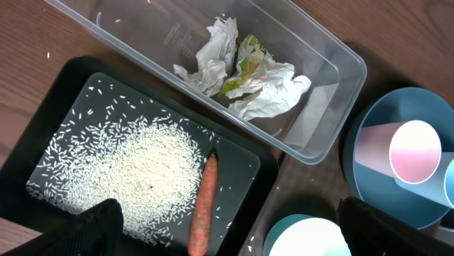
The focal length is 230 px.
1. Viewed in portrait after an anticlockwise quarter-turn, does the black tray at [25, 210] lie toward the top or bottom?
bottom
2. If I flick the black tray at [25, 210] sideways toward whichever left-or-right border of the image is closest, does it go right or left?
left
